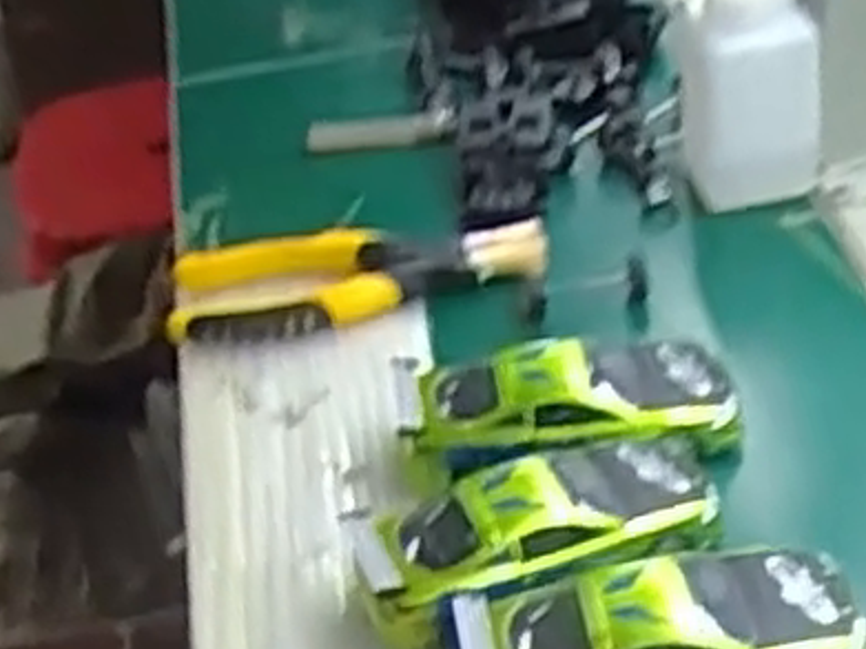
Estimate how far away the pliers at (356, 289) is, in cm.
66.9
